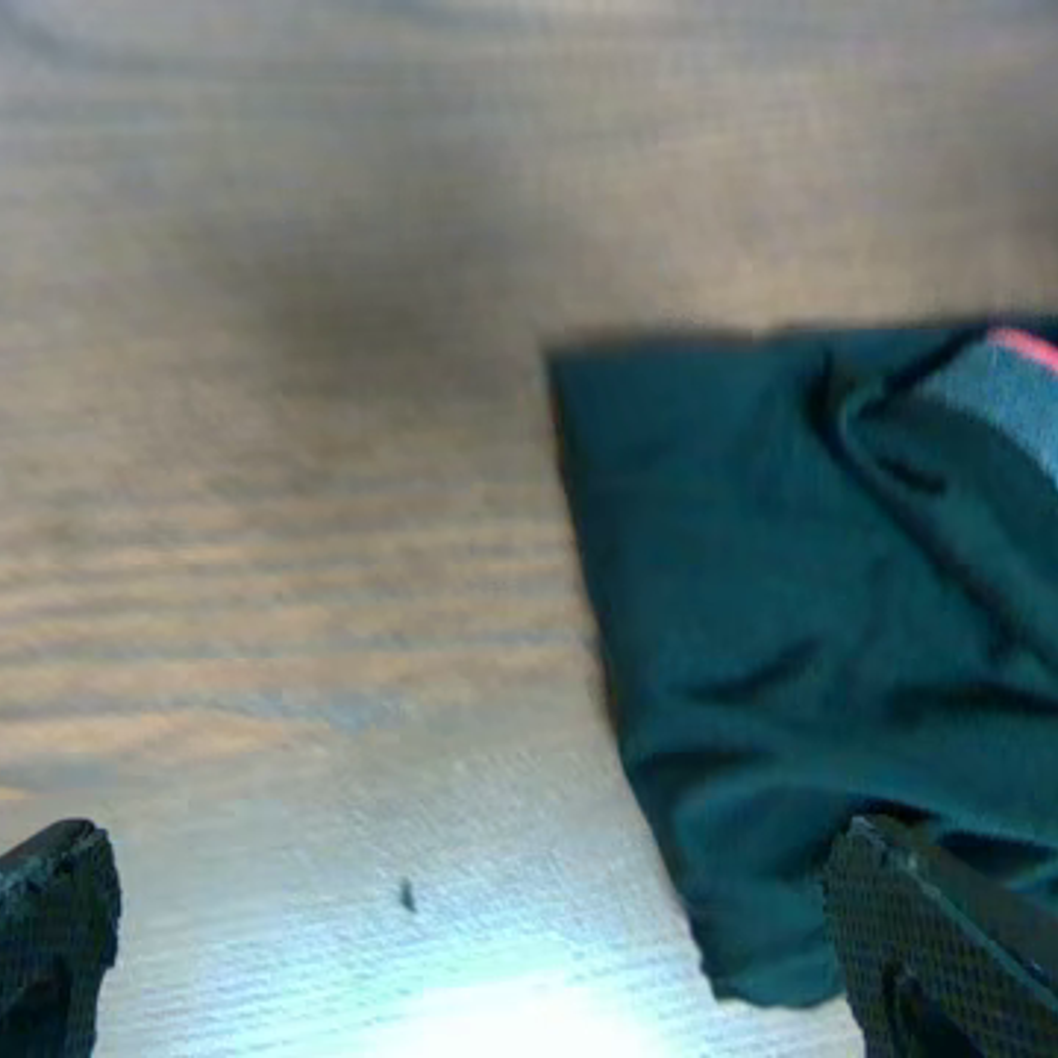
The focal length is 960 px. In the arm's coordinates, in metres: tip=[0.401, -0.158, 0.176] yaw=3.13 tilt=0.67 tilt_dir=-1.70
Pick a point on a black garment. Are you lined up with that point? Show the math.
Black garment: pixel (886, 648)
Spot straight below the gripper: (411, 779)
Gap right in the image ≈ 0.138 m
Gap up in the image ≈ 0.039 m
Image right, in the arm's axes = (cos(yaw), sin(yaw)) = (cos(3.13), sin(3.13)) = (-1.000, 0.012)
Image up, in the arm's axes = (-sin(yaw), cos(yaw)) = (-0.012, -1.000)
Move = gap right * image right + gap up * image up = 0.138 * (-1.000, 0.012) + 0.039 * (-0.012, -1.000) = (-0.138, -0.037) m
Target = tip + move = (0.401, -0.158) + (-0.138, -0.037) = (0.263, -0.195) m
Distance to move = sqrt((-0.138)^2 + (-0.037)^2) = 0.143 m
Lined up (within 0.02 m)? 0.143 >= 0.02, so no
